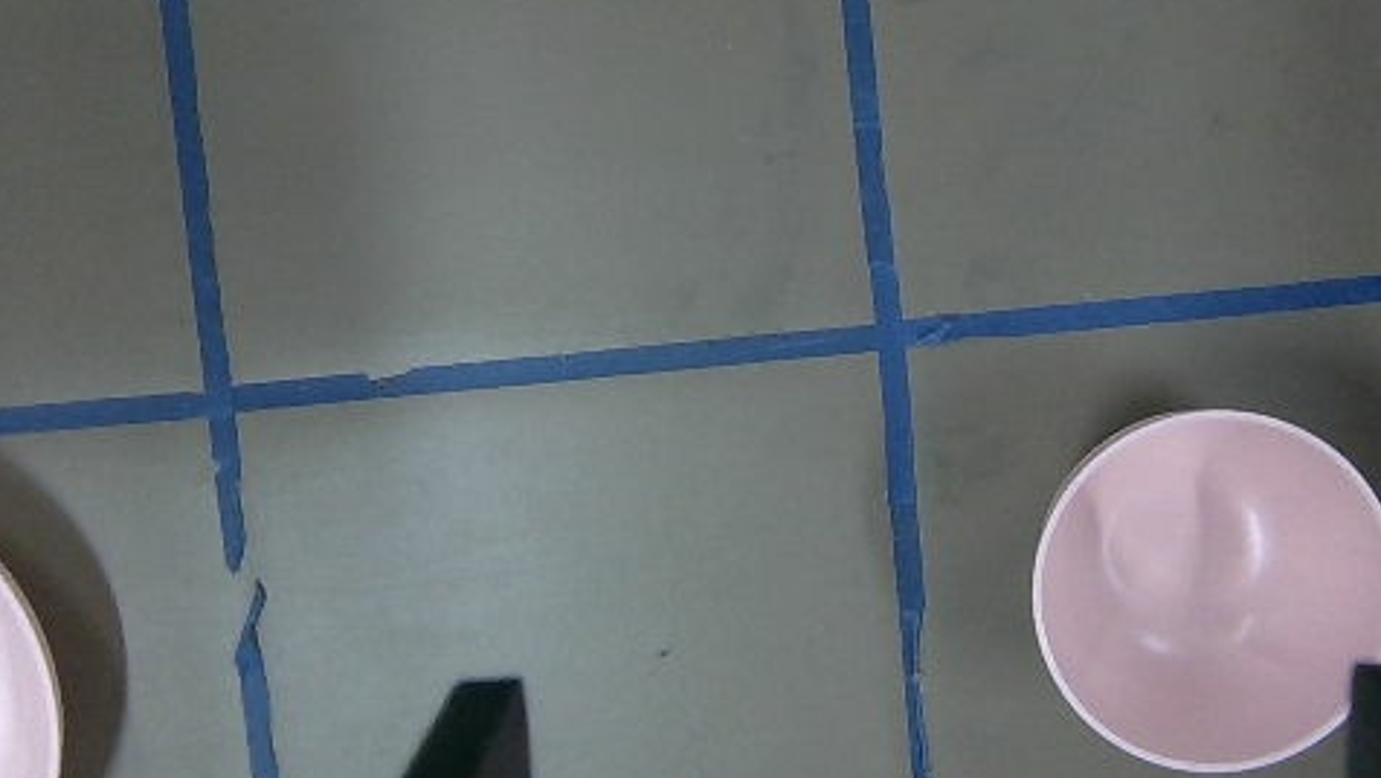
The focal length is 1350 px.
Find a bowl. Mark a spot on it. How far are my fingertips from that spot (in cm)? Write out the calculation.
Where the fingertips would meet: pixel (930, 701), depth ≈ 16.0 cm
Bowl: pixel (1214, 587), depth ≈ 48.5 cm
Ahead = object depth − fingertip depth = 48.5 − 16.0 = 32.5 cm
Right of the fingertips ≈ 12.7 cm
Down from the fingertips ≈ 7.6 cm
Total distance = √(ahead² + right² + down²) = √(32.5² + 12.7² + 7.6²) = 35.7 cm
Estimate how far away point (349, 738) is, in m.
0.494
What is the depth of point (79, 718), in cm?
49.4
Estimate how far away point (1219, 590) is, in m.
0.485
